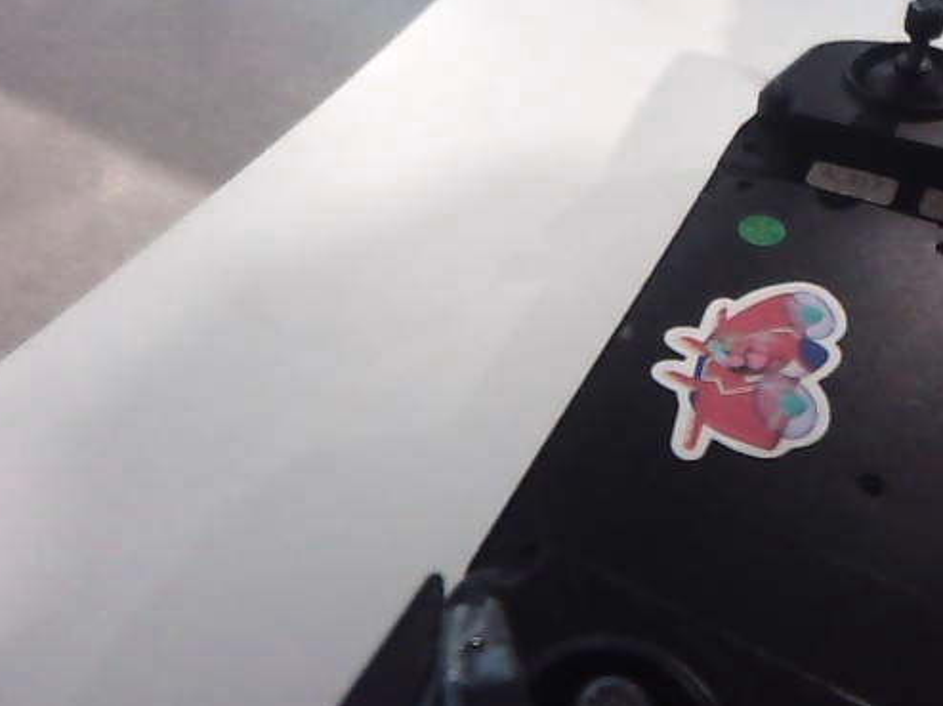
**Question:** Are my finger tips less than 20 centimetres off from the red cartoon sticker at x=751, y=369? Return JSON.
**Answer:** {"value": true}

